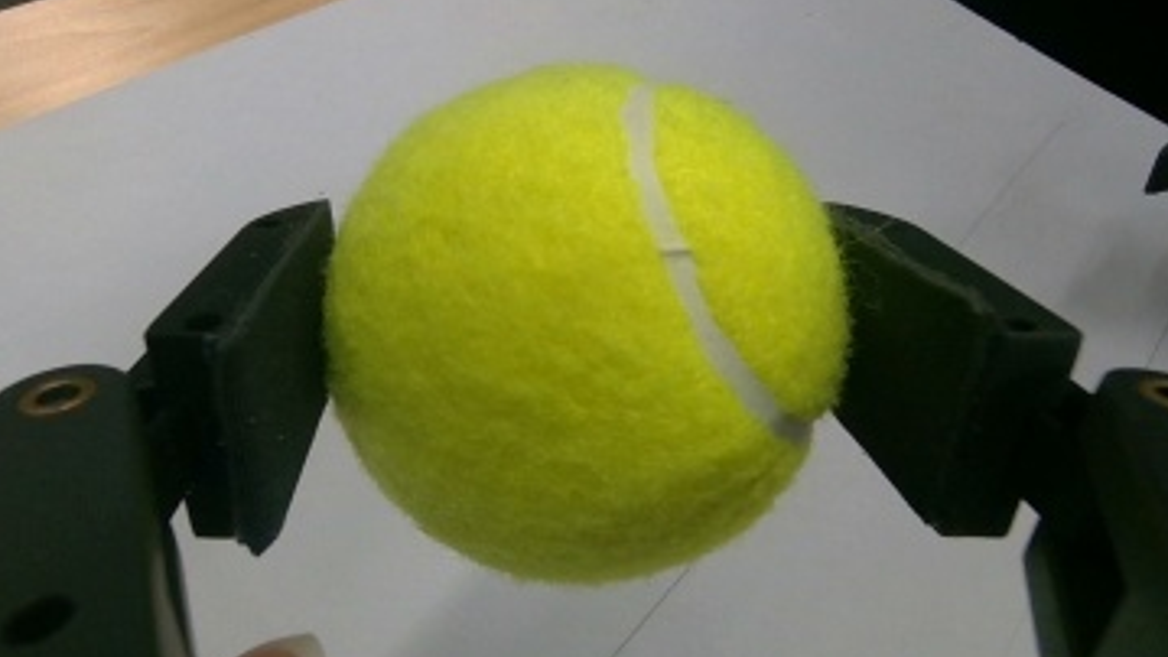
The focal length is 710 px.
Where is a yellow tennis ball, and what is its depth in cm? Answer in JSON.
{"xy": [587, 317], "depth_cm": 6.0}
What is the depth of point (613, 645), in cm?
21.3
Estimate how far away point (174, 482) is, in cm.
7.3
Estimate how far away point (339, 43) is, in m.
0.341
